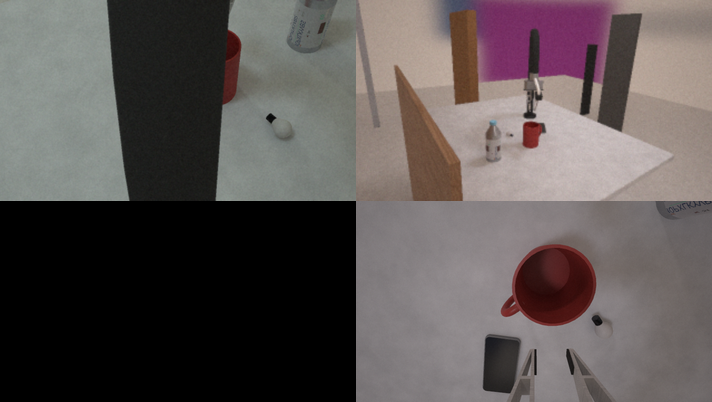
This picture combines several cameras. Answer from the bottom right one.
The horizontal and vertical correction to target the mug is 1.8 centimeters to the right and 0.3 centimeters up.
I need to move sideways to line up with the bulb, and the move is 10.4 centimeters to the right.
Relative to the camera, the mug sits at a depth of 26.3 centimeters.
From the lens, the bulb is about 26.6 centimeters away.
